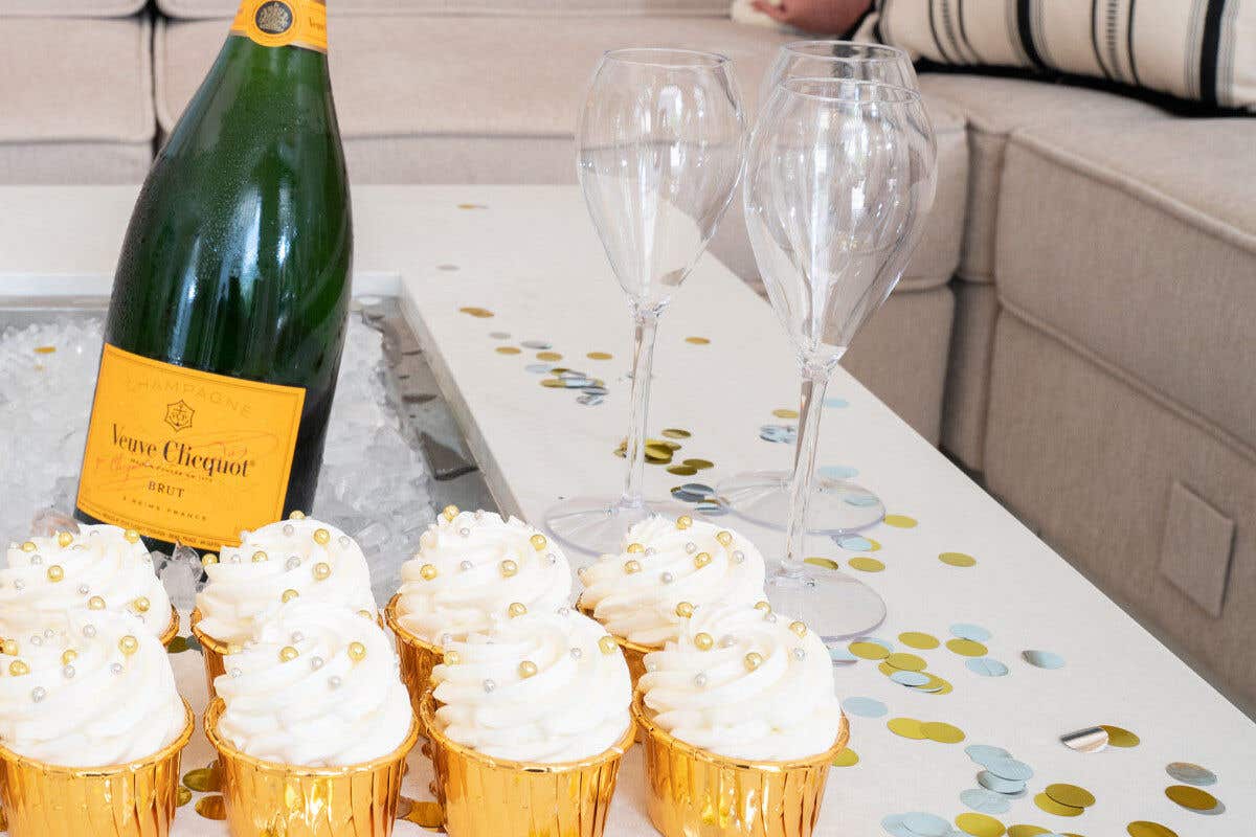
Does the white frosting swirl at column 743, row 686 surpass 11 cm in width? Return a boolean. false
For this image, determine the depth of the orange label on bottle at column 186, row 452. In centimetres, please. roughly 95.5 cm
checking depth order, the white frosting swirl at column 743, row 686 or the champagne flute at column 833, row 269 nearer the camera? the white frosting swirl
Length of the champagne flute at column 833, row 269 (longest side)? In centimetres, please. roughly 20.0 cm
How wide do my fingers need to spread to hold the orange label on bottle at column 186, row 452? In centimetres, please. roughly 8.7 cm
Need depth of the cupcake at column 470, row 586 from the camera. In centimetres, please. roughly 78.0 cm
